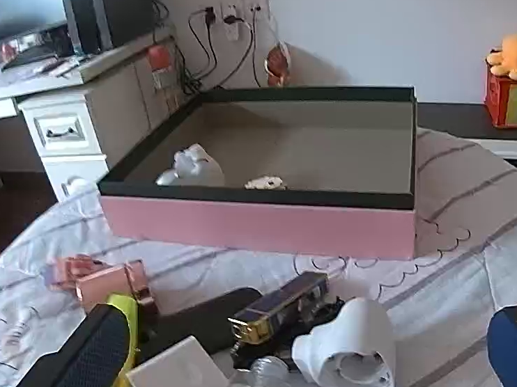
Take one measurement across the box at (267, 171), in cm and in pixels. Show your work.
Real span: about 30.1 cm
Endpoints: (111, 169), (414, 173)
Span in pixels = sqrt((414 - 111)^2 + (173 - 169)^2) = 303 px
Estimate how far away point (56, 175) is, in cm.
122.4
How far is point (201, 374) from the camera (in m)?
0.228
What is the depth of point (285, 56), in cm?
142.1
